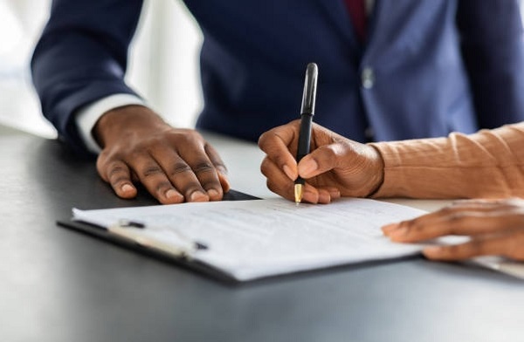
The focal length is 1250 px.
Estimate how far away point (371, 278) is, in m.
0.983
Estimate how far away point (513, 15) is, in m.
1.708
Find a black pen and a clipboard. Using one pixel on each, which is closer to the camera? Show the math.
Black pen: at (306, 122), depth ≈ 122.1 cm
Clipboard: at (251, 234), depth ≈ 104.1 cm
Compare the depths: 104.1 < 122.1
Answer: clipboard
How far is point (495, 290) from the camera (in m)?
0.970
